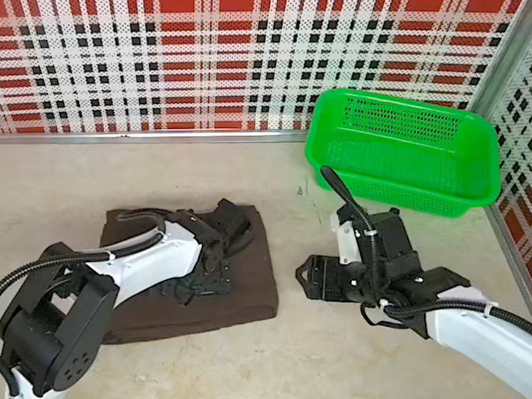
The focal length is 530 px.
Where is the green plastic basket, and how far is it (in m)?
(428, 156), 1.195 m
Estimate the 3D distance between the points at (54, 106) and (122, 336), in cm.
59.5
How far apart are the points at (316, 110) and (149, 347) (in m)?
0.62
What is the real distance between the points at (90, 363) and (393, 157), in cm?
88.0
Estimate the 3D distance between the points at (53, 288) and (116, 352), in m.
0.39
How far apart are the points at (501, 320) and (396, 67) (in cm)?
74.4
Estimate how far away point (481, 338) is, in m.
0.55
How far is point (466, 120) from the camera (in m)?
1.16
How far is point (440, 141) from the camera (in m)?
1.19
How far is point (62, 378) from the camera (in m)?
0.54
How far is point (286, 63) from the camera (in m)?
1.17
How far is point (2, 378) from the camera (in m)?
0.55
